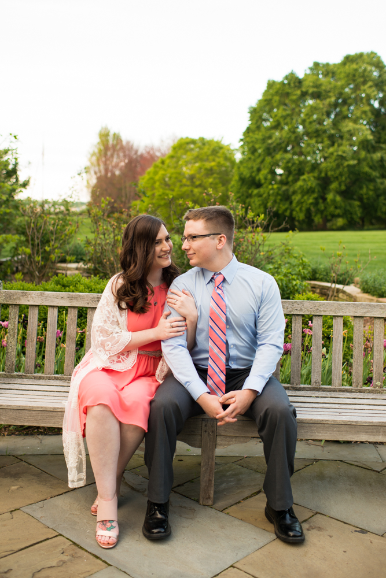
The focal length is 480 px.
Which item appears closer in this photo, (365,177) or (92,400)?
(92,400)

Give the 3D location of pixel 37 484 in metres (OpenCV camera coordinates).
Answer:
(-0.94, 1.19, 2.90)

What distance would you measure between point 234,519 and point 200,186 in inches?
1139

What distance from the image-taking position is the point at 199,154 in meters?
30.5

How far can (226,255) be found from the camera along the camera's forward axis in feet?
9.67

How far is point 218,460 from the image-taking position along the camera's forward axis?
3365 millimetres

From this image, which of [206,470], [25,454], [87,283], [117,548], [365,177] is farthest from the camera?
[365,177]

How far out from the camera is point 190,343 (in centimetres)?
289

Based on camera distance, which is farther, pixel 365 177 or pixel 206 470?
pixel 365 177

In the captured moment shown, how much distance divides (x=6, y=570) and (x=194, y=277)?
1.78m

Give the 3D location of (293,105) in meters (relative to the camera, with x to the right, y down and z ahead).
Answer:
(6.66, -12.23, 31.86)

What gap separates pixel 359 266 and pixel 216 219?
4.62 metres

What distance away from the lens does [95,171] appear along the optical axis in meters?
39.4

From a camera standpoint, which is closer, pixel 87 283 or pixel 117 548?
pixel 117 548

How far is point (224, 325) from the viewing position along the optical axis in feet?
9.11

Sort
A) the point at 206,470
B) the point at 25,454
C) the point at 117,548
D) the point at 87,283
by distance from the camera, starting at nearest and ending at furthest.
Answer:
the point at 117,548 → the point at 206,470 → the point at 25,454 → the point at 87,283

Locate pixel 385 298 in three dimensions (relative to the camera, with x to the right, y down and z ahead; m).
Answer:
(2.70, 0.13, 6.70)

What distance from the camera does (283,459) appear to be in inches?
96.1

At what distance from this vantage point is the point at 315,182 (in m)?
30.1

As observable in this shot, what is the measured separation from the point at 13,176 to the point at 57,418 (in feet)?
25.6

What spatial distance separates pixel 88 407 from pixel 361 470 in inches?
76.4

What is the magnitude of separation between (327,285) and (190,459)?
475 cm

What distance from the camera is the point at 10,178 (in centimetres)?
929
